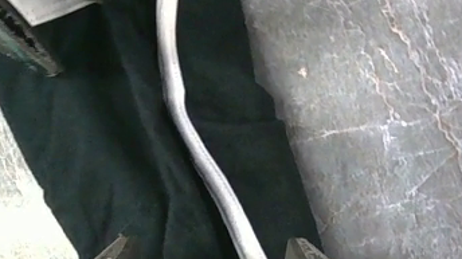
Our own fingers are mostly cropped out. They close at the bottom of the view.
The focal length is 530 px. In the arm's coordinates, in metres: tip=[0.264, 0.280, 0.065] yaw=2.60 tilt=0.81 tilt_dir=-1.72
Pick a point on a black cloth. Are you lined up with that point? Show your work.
Black cloth: pixel (101, 142)
Going straight down, the gripper lands at: (246, 231)
Offset right in the picture ≈ -0.058 m
Offset up in the picture ≈ 0.029 m
Picture right, in the arm's axes = (cos(yaw), sin(yaw)) = (cos(2.60), sin(2.60)) = (-0.857, 0.516)
Picture up, in the arm's axes = (-sin(yaw), cos(yaw)) = (-0.516, -0.857)
Move = offset right × picture right + offset up × picture up = -0.058 × (-0.857, 0.516) + 0.029 × (-0.516, -0.857) = (0.035, -0.055) m
Goal = tip + move = (0.264, 0.280) + (0.035, -0.055) = (0.299, 0.225) m
Distance to move = √(0.035² + (-0.055)²) = 0.065 m
Lined up (within 0.02 m)? 0.065 ≥ 0.02, so no
